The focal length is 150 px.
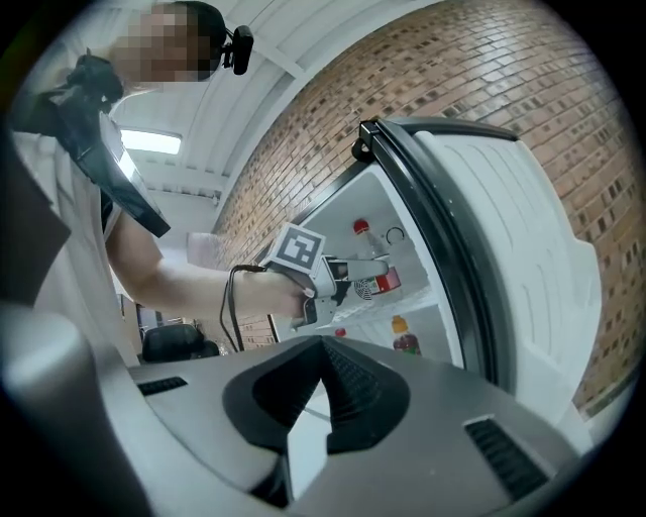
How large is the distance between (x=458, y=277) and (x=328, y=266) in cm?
16.6

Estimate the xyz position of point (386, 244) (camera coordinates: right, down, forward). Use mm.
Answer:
(170, -29, 376)

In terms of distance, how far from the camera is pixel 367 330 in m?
0.415

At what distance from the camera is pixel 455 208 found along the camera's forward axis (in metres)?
0.097

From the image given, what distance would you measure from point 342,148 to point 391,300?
2.212ft

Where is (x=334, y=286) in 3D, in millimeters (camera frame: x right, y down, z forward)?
(20, 44, 215)

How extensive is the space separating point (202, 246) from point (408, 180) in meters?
3.382

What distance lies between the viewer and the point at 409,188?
0.125 meters

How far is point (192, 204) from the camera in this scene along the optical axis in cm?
169.8

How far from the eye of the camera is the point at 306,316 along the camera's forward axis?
21.9cm

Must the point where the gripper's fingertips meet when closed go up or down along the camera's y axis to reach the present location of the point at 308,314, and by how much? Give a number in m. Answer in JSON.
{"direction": "down", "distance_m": 0.035}

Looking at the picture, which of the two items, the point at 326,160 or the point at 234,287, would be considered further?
the point at 326,160

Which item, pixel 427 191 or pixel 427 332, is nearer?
pixel 427 191

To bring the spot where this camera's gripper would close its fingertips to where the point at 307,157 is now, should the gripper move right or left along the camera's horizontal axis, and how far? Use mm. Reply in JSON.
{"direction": "left", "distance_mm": 67}

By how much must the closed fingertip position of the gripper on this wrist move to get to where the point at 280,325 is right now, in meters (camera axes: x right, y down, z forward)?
(-0.101, 0.132, 0.269)

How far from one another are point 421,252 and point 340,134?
2.416ft

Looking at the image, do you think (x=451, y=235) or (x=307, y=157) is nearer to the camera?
(x=451, y=235)

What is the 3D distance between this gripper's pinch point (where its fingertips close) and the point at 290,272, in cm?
11.7

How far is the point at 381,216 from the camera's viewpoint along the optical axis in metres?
0.321

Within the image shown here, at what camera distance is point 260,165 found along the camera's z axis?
108.2 centimetres

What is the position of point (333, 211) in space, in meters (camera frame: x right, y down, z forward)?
(0.023, -0.079, 0.264)

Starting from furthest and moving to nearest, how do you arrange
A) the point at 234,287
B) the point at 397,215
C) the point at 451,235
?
the point at 397,215 → the point at 234,287 → the point at 451,235

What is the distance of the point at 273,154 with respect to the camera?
97.3cm

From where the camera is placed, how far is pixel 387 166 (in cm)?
14.1

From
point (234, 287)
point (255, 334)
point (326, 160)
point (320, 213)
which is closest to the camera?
point (234, 287)

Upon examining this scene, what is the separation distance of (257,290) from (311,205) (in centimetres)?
16.7

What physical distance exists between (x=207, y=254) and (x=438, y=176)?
9.552 ft
